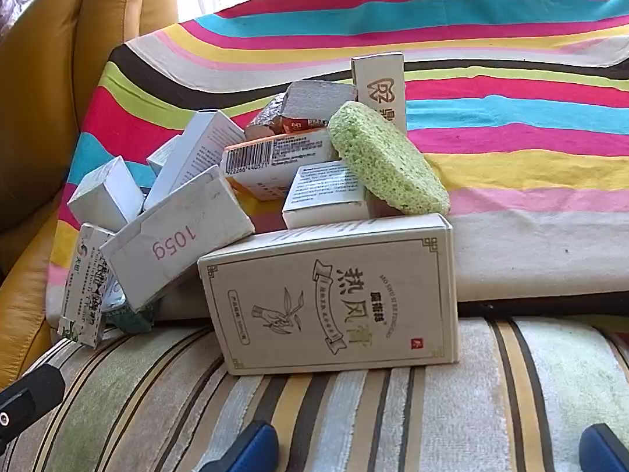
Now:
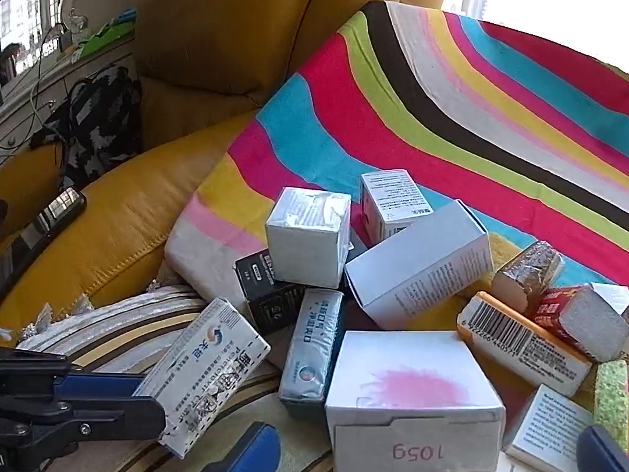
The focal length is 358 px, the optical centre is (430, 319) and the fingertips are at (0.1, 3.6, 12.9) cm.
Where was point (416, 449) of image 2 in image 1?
[170, 240]
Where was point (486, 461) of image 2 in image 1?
[232, 218]
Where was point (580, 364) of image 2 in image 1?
[321, 132]
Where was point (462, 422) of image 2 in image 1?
[190, 194]
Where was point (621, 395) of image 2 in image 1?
[347, 118]
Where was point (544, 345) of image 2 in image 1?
[286, 141]
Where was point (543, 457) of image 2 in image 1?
[316, 202]
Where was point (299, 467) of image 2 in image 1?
[152, 361]
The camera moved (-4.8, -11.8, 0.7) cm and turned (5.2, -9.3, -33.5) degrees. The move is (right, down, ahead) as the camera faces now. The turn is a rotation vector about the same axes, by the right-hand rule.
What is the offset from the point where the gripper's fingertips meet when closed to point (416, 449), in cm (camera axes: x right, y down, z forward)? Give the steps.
Same point in image 1: (170, 240)
Lens distortion: too large to triangulate
Estimated depth ≈ 12.6 cm
Right of the camera ≈ -0.5 cm
Down from the camera ≈ 4.8 cm
From the fingertips = (right, down, depth) - fingertips = (-0.5, 4.8, 12.6) - (0.1, 3.6, 12.9) = (-0.6, 1.2, -0.3) cm
Between the fingers? maybe
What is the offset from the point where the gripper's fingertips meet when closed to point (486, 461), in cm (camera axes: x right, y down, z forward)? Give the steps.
Same point in image 1: (232, 218)
Lens distortion: too large to triangulate
Estimated depth ≈ 13.2 cm
Right of the camera ≈ 2.2 cm
Down from the camera ≈ 5.6 cm
From the fingertips = (right, down, depth) - fingertips = (2.2, 5.6, 13.2) - (0.1, 3.6, 12.9) = (2.1, 2.0, 0.3) cm
Between the fingers? no
